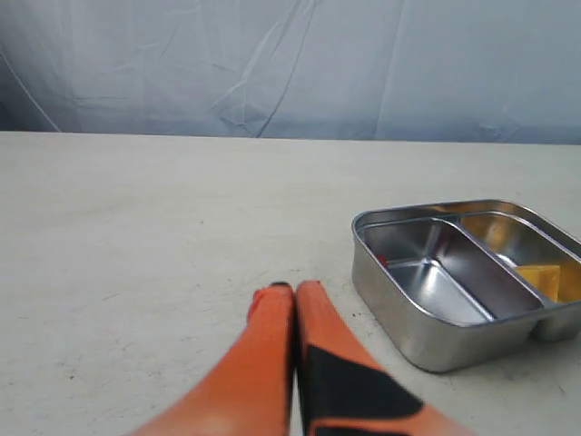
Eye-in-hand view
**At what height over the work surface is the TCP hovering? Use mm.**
The drop is 187 mm.

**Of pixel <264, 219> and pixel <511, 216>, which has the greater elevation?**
Pixel <511, 216> is higher.

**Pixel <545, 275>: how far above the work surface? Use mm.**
It's 39 mm up.

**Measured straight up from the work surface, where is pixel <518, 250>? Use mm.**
It's 23 mm up.

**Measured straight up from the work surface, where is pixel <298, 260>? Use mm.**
It's 0 mm up.

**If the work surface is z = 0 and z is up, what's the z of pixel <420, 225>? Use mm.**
It's 45 mm up.

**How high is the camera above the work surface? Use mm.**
It's 273 mm up.

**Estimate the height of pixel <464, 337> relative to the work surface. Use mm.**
It's 48 mm up.

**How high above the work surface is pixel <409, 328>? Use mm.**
It's 36 mm up.

